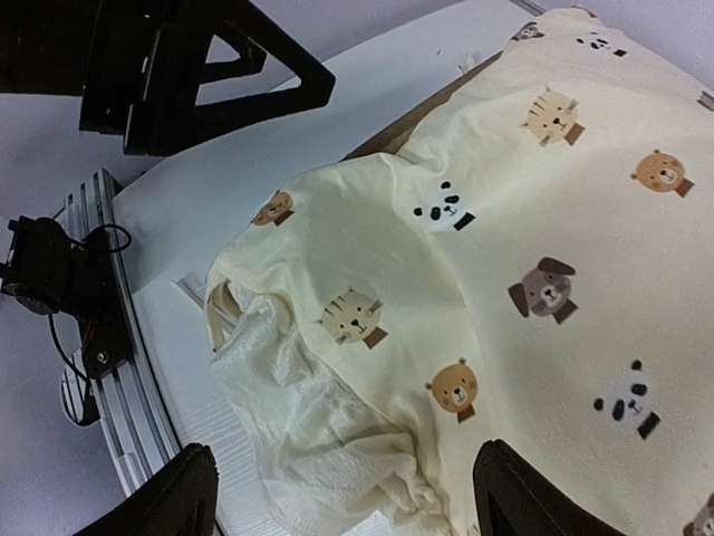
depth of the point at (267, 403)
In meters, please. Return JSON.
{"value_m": 0.214}
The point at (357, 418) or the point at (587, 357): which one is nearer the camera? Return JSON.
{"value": "point at (587, 357)"}
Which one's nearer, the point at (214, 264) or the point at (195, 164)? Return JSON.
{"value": "point at (214, 264)"}
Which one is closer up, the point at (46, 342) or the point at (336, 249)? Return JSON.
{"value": "point at (336, 249)"}
